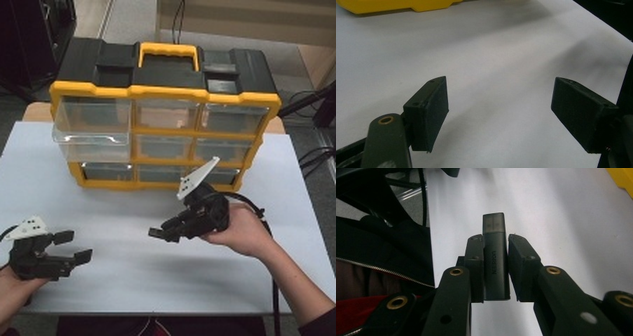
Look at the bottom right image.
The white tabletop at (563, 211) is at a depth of 21 cm.
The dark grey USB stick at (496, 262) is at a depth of 9 cm.
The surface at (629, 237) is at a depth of 18 cm.
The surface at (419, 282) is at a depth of 26 cm.
